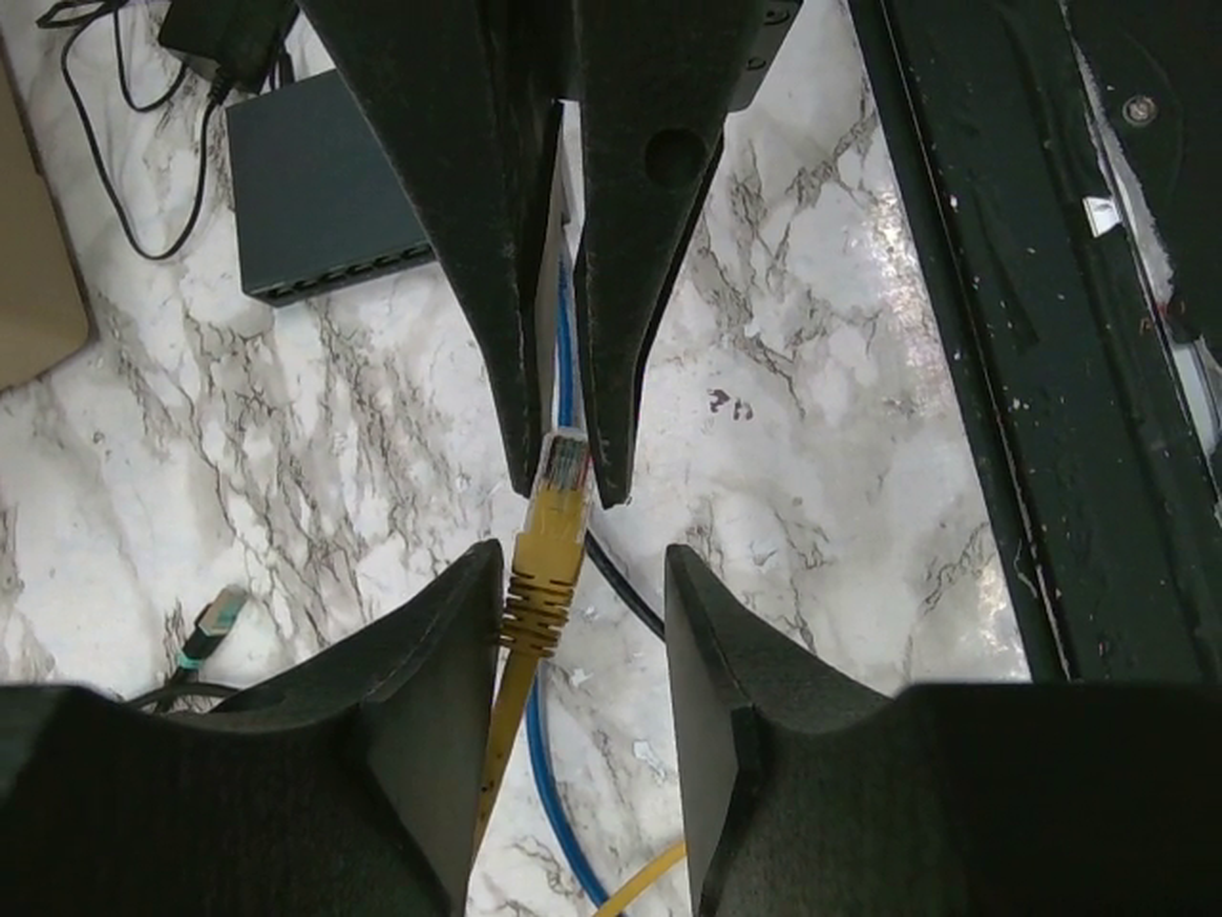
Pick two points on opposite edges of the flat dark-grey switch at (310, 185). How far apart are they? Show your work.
True span ≈ 10.1 cm
Endpoints: (280, 91), (342, 285)
Span in pixels = √((342 − 280)² + (285 − 91)²) = 204 px
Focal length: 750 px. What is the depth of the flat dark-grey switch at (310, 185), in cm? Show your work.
Depth = focal length × true span / span in pixels = 750 × 10.1 / 204 = 37.1 cm
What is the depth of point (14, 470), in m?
0.41
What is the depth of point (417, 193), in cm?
10.0
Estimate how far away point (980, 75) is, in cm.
30.9
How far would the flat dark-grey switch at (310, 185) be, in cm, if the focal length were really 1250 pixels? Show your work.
Depth = focal length × true span / span in pixels = 1250 × 10.1 / 204 = 61.9 cm
